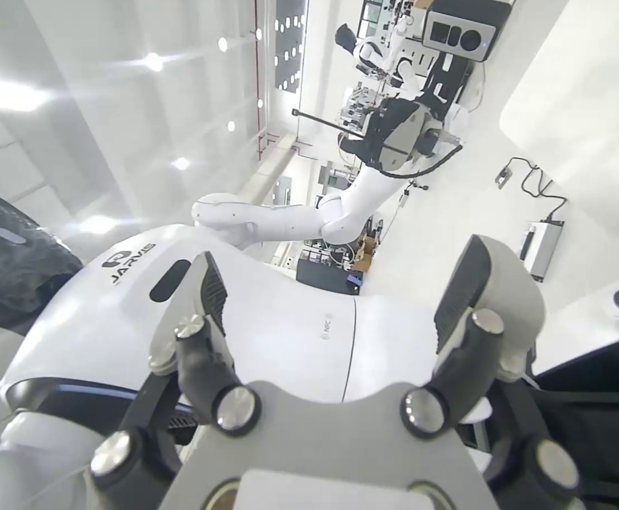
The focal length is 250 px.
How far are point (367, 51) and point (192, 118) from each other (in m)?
4.063

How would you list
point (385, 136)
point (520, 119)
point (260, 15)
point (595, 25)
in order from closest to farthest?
point (385, 136), point (595, 25), point (520, 119), point (260, 15)

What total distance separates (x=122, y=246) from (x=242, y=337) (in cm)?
22.5

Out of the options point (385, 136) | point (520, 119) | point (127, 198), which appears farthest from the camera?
point (127, 198)

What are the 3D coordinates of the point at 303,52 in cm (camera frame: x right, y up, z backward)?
(-13.8, 491.1, -560.7)

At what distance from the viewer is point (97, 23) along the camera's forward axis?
335.8 centimetres

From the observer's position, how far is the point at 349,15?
4831 millimetres

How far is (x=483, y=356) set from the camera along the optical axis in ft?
0.206

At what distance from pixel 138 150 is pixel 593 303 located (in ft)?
18.459

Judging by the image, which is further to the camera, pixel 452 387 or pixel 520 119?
pixel 520 119

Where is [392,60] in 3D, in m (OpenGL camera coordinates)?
(0.850, 1.992, -2.287)

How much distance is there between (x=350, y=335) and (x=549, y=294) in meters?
1.175

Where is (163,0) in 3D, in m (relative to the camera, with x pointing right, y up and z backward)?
(-2.271, 4.006, -3.806)

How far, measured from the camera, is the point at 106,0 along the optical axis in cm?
333.8

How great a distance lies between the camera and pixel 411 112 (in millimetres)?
191

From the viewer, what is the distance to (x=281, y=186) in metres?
6.979

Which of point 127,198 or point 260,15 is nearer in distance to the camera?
point 127,198

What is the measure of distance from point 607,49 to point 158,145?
5.677 metres

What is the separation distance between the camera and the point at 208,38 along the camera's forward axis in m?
4.655

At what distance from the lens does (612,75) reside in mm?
281

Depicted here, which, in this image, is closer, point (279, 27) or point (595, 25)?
point (595, 25)

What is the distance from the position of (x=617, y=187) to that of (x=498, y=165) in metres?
1.641

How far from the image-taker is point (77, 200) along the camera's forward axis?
4.229 meters
